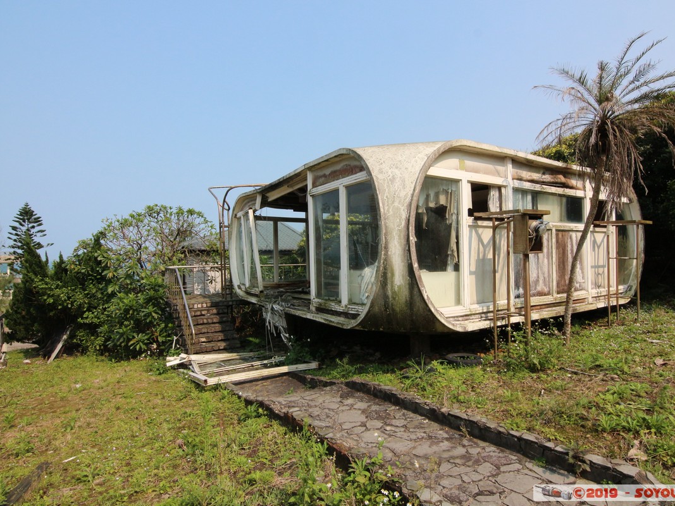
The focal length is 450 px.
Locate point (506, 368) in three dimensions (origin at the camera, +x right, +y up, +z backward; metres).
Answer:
(2.08, -1.42, -5.45)

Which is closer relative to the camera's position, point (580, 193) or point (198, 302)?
point (580, 193)

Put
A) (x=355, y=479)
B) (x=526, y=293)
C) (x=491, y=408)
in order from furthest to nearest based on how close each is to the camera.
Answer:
(x=526, y=293), (x=491, y=408), (x=355, y=479)

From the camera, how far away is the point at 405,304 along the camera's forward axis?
552cm

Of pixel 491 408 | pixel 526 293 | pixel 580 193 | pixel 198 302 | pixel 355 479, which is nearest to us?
pixel 355 479

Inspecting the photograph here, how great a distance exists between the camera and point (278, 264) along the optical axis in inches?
453

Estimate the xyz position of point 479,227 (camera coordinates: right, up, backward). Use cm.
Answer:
(206, 37, -640)

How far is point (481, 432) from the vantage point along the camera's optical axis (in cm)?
400

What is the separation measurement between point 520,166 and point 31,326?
13.2 m

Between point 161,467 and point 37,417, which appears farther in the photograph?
point 37,417

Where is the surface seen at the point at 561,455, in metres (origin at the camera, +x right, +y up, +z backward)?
(1.71, -1.54, -3.37)

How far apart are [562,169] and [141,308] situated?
31.4 feet

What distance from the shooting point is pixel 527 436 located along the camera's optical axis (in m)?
3.65

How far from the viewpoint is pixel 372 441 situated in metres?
4.11

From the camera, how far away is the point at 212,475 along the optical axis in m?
4.14

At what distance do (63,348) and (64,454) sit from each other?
8.48 metres

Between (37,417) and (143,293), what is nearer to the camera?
(37,417)

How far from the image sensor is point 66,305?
38.4 ft

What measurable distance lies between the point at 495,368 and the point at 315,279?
306 cm

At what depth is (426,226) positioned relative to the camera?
5936 mm

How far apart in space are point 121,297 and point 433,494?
979 centimetres

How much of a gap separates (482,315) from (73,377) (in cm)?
832

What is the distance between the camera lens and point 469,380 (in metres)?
5.18
